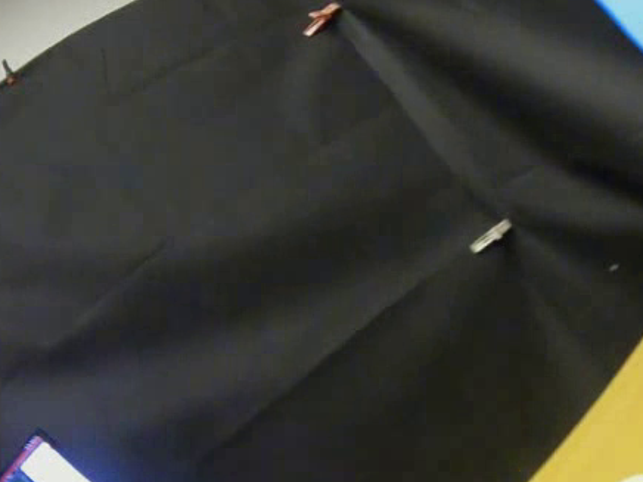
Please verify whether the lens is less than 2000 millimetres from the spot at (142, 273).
yes

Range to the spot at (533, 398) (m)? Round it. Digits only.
0.95

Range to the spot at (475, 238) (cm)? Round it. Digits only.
103

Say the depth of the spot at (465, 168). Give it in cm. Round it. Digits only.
104

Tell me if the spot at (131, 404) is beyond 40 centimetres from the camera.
yes

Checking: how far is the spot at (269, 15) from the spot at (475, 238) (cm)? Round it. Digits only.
83

